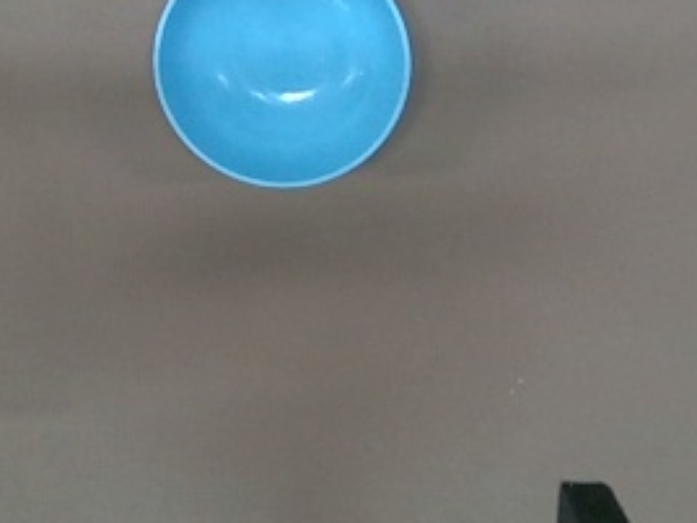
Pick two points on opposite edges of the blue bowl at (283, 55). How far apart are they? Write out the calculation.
True size ≈ 13.6 cm
Opposite edges: (154, 63), (410, 63)
Size in the image = 410 − 154 = 256 px
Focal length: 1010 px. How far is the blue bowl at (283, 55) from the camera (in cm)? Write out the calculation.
Distance from the camera = focal length × true size ÷ size in the image = 1010 × 13.6 ÷ 256 = 53.7 cm
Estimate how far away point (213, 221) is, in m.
0.602
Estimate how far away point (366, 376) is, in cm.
62.8
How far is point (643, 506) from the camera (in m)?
0.648
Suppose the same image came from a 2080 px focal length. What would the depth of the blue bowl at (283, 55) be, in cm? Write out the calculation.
Distance from the camera = focal length × true size ÷ size in the image = 2080 × 13.6 ÷ 256 = 110.5 cm
